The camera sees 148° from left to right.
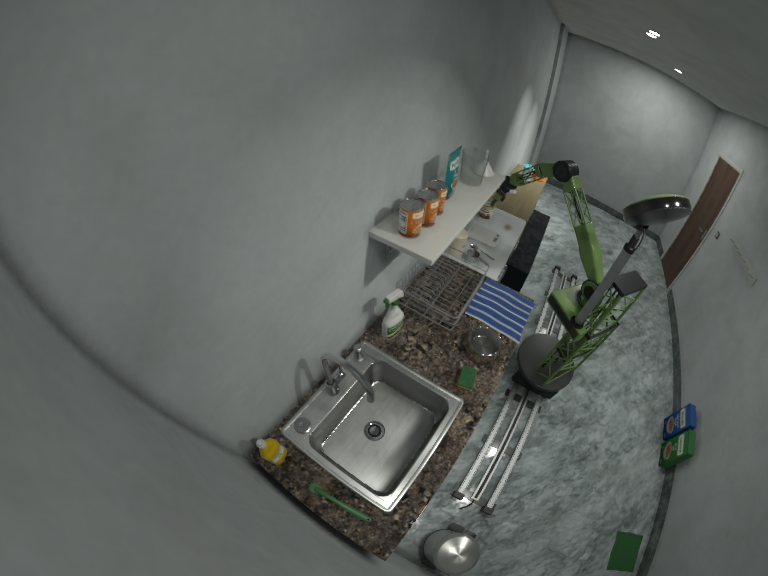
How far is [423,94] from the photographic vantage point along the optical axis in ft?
2.700

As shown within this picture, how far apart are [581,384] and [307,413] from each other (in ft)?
7.348

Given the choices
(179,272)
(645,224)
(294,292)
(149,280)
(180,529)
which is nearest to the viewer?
(180,529)

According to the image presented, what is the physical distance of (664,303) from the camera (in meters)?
2.682

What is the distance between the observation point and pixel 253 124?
0.438m

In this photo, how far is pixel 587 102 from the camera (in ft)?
10.501

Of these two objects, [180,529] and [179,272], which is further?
[179,272]

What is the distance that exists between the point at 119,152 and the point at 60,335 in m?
0.283

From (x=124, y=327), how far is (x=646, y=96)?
221.61 inches

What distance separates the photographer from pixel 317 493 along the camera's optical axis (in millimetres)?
839

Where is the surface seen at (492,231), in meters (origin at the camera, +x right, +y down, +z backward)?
(0.746, -0.389, -1.926)

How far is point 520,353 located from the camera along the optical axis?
77.92 inches

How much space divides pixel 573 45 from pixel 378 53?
4.693 m

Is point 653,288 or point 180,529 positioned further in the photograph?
point 653,288

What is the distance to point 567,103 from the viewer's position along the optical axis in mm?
3423

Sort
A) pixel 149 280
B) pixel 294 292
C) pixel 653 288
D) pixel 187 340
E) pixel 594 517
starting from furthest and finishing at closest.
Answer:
pixel 653 288 > pixel 594 517 > pixel 294 292 > pixel 187 340 > pixel 149 280

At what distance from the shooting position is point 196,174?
0.396m

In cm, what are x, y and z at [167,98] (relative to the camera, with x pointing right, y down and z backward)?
(-31.1, -27.2, -28.4)

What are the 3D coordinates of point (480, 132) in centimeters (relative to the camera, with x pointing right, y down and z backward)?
(53.9, -86.9, -144.4)

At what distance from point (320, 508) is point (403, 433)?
1.600 feet

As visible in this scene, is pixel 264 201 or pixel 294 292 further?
pixel 294 292

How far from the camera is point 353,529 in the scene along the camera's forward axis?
0.763 m

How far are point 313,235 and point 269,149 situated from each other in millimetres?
278
